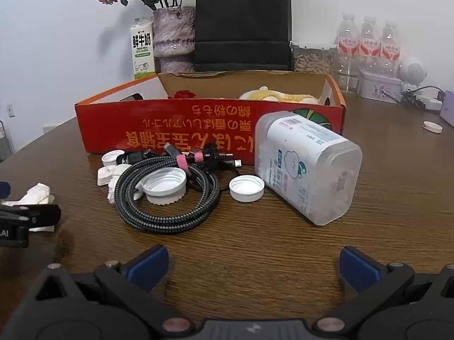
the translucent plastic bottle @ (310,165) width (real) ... 65 mm.
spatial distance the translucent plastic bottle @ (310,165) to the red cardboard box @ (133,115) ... 210 mm.
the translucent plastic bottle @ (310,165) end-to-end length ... 93 mm.
